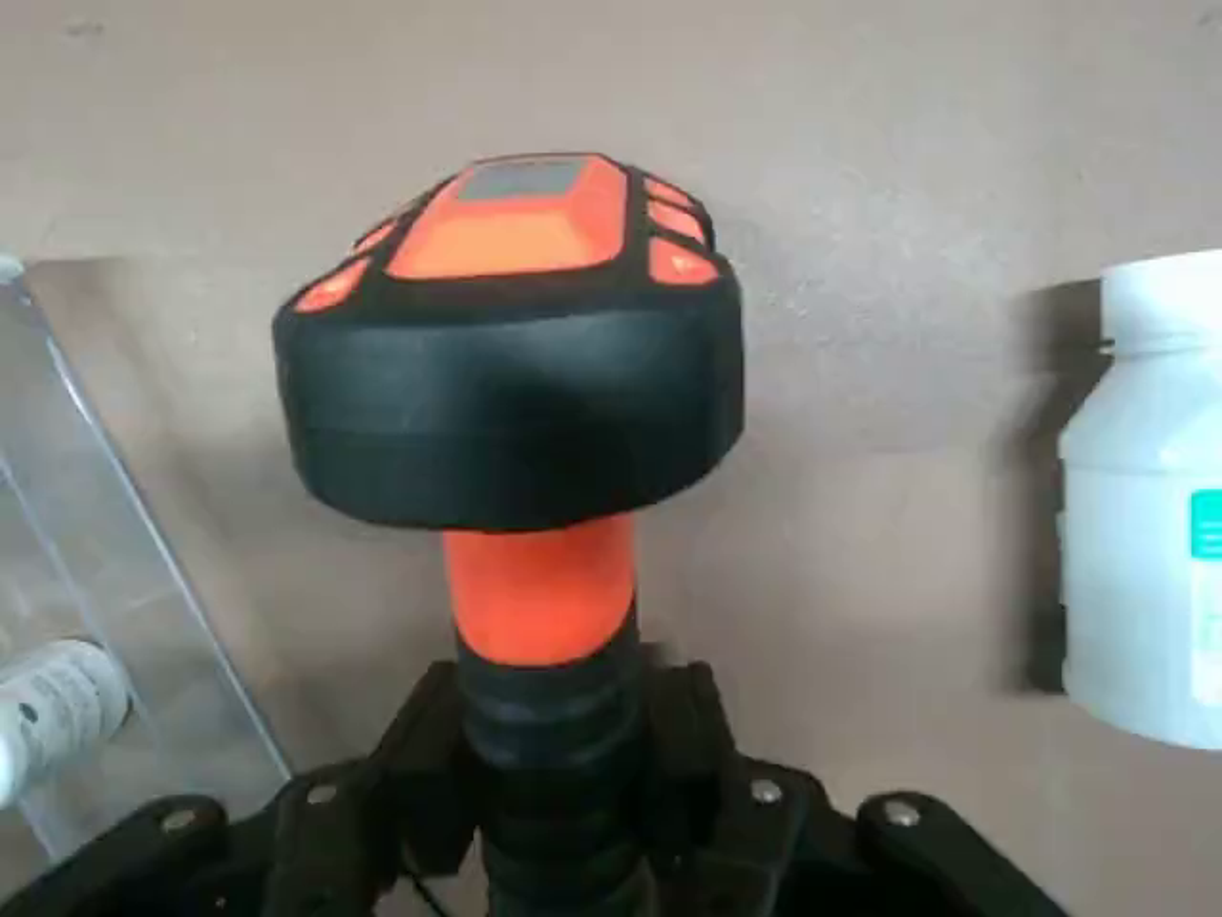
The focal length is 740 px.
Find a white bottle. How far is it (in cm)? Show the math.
Pixel: (65, 702)
Edge pixels: (12, 666), (73, 758)
Size in pixels = sqrt((73 - 12)^2 + (758 - 666)^2) = 110 px
Actual size ≈ 2.7 cm
Depth = focal length * actual size / size in pixels = 740 * 2.7 / 110 = 18.2 cm
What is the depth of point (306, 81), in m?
0.18
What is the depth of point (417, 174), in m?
0.18
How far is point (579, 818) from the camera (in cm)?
11.2
